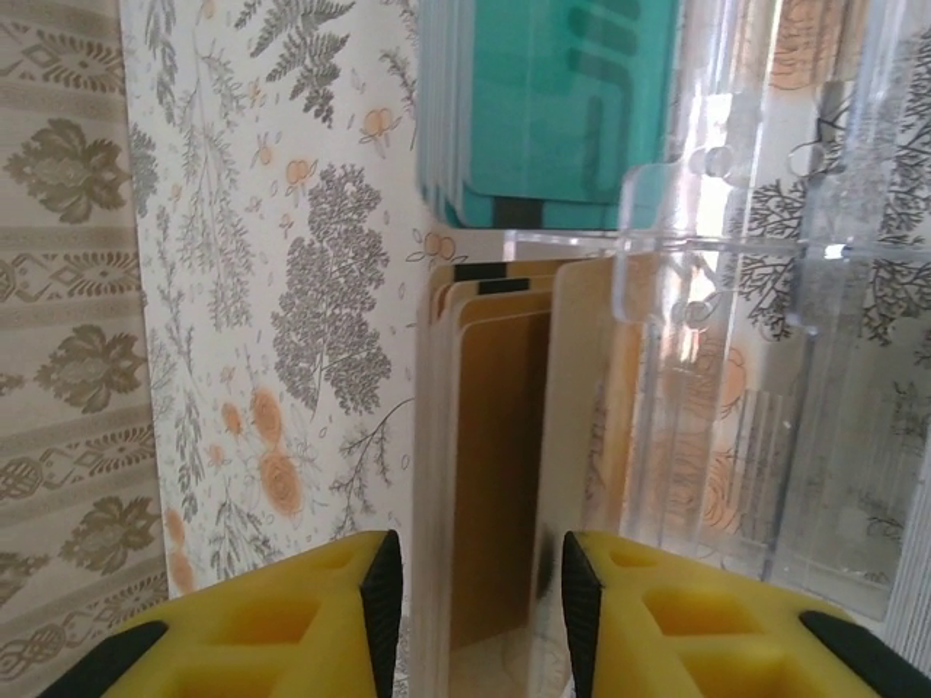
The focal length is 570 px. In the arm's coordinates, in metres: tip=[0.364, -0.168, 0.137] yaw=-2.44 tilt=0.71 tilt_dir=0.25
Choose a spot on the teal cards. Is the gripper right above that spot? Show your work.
Teal cards: pixel (568, 103)
Where the gripper would land: (497, 546)
Offset right in the picture ≈ 0.007 m
Offset up in the picture ≈ 0.073 m
Picture right, in the arm's axes = (cos(yaw), sin(yaw)) = (cos(-2.44), sin(-2.44)) = (-0.764, -0.645)
Picture up, in the arm's axes = (-sin(yaw), cos(yaw)) = (0.645, -0.764)
Move = offset right × picture right + offset up × picture up = 0.007 × (-0.764, -0.645) + 0.073 × (0.645, -0.764) = (0.042, -0.060) m
Goal = tip + move = (0.364, -0.168) + (0.042, -0.060) = (0.406, -0.228) m
Length of the move = √(0.042² + (-0.060)²) = 0.073 m
Lined up (within 0.02 m)? 0.073 ≥ 0.02, so no
